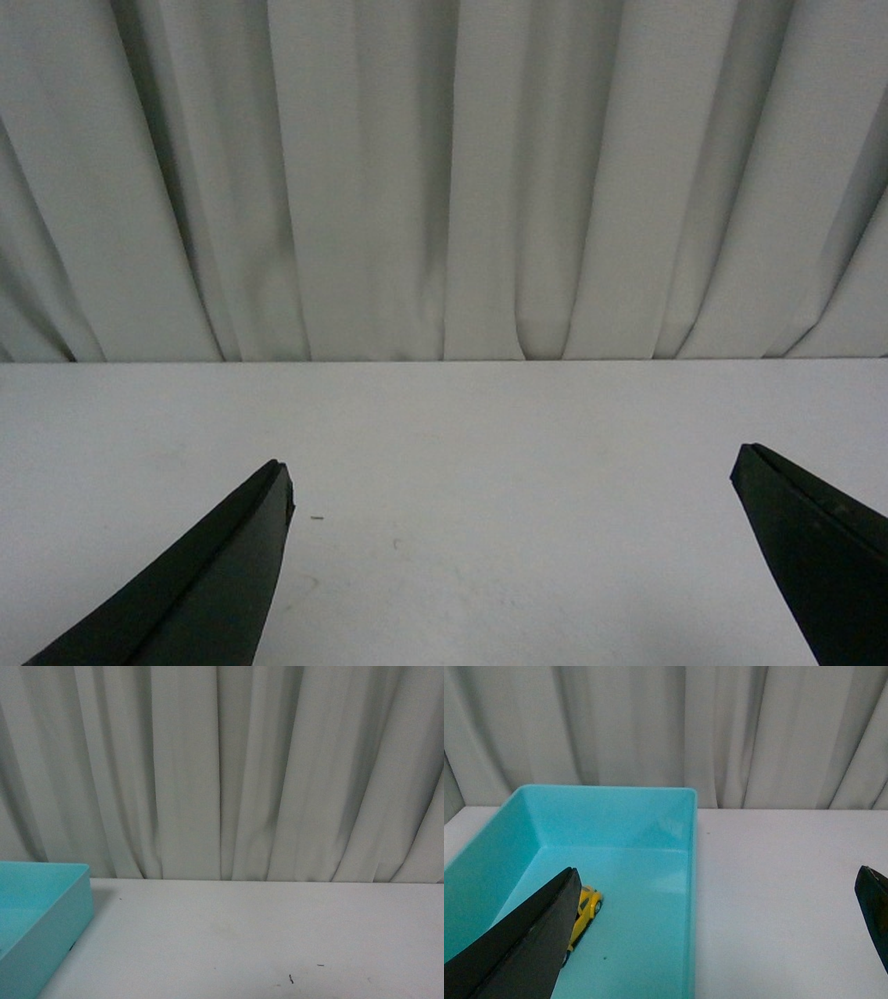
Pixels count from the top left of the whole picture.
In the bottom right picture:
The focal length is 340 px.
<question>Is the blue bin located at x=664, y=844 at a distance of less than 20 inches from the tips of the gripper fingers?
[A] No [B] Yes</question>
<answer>B</answer>
